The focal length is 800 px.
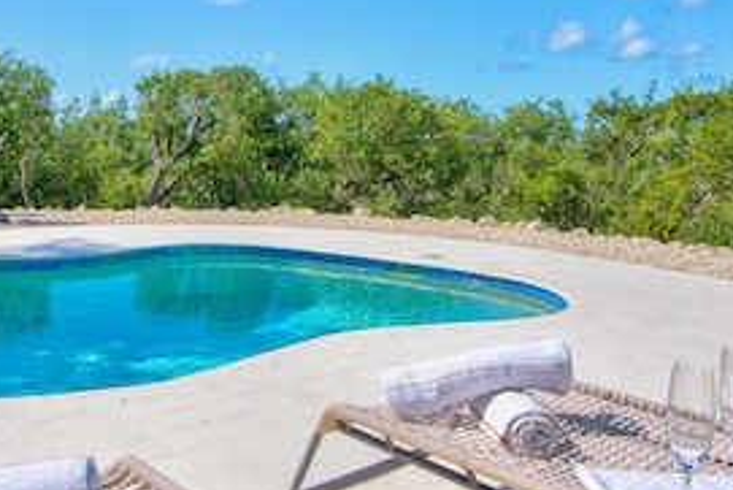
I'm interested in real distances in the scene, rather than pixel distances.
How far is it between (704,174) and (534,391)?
11.7 m

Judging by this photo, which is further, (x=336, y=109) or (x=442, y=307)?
(x=336, y=109)

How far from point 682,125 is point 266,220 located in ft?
37.0

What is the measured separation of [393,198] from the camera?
16625 mm

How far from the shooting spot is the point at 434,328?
5.61 m

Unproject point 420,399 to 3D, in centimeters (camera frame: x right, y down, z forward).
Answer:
(15, 50, 280)

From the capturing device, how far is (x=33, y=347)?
19.4 feet

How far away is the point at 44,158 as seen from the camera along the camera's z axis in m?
16.0

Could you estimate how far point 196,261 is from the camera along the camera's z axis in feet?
30.9

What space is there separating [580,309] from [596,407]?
3.63m

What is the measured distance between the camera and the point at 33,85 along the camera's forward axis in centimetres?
1459

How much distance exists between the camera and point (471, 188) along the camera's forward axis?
1800 cm

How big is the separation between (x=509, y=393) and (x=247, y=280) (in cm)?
629

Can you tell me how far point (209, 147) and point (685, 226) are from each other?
8.86 m

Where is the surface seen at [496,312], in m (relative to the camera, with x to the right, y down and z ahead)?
(1.10, 0.58, 7.77)

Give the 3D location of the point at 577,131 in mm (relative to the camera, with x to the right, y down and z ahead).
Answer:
(6175, -3615, 26198)

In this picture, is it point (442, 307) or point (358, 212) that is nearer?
point (442, 307)

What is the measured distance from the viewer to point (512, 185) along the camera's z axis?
56.0 ft

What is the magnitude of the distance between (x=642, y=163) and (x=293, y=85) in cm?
791

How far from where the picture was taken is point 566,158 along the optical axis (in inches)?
762
